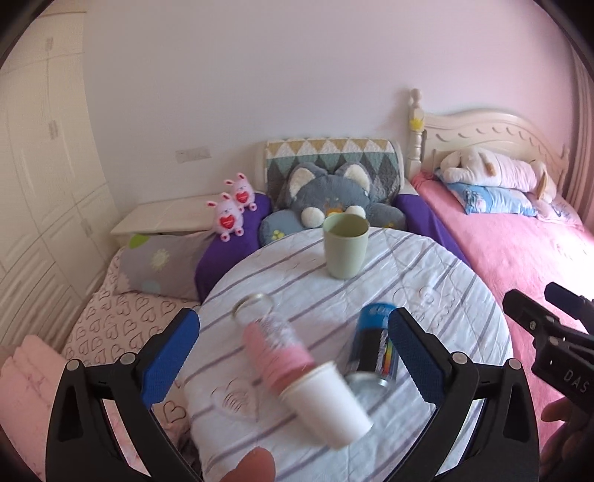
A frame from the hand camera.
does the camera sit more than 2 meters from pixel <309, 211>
no
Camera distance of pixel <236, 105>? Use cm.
107.9 centimeters.
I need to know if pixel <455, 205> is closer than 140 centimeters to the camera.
yes
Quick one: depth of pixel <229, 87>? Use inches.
It's 39.9 inches away.
